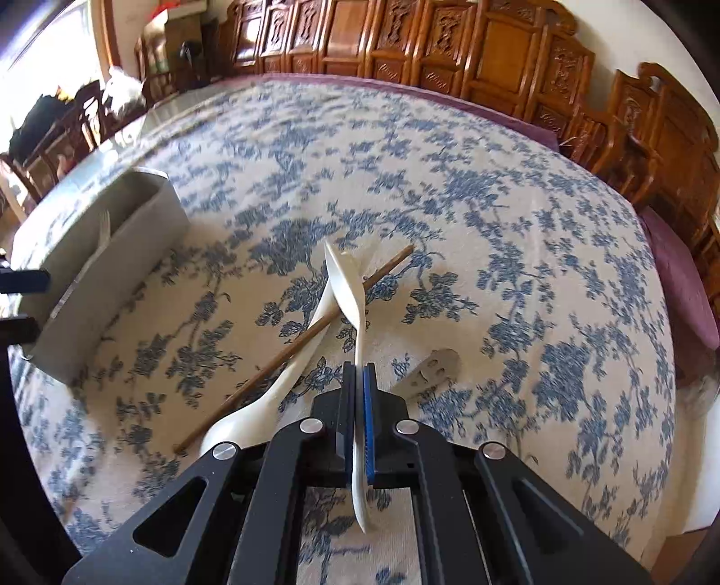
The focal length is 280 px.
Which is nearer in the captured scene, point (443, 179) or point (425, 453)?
point (425, 453)

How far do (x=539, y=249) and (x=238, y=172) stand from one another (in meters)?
0.327

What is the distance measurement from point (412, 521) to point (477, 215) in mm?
247

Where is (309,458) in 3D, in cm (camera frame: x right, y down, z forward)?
(-1.4, 4.3, 6.8)

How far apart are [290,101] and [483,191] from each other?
41.0 cm

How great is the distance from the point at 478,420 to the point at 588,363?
11.3cm

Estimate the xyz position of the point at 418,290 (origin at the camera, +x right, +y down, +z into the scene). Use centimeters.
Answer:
(4.2, -0.9, 18.8)

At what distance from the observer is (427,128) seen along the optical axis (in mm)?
347

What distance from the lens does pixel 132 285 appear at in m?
0.178

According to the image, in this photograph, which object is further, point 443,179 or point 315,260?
point 443,179

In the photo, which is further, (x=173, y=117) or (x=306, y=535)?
(x=173, y=117)

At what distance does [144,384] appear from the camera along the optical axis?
143mm

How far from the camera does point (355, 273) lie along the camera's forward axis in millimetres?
168

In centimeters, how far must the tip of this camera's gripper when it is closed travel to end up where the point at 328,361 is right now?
3.6

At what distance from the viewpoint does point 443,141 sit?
32.4 centimetres

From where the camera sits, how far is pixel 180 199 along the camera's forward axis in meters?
0.250

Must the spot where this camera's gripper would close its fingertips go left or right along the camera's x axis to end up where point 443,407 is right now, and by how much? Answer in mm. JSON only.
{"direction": "right", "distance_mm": 48}

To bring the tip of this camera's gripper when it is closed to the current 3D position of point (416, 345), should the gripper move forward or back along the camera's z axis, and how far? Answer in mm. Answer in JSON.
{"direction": "forward", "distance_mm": 37}

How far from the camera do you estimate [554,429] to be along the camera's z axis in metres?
0.134

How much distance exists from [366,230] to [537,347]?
158mm

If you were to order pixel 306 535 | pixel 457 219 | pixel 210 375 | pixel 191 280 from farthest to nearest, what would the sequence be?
pixel 457 219 > pixel 191 280 > pixel 210 375 > pixel 306 535

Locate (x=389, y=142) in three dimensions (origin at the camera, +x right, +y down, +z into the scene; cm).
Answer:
(4.0, -20.4, 30.9)

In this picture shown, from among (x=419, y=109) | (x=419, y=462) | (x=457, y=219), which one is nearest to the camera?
(x=419, y=462)

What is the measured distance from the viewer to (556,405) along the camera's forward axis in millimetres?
142

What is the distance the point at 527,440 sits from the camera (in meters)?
0.132

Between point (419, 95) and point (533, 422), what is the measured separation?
3.530 ft

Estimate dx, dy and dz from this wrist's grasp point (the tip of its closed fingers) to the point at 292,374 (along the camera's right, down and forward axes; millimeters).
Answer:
(-38, 3, 20)
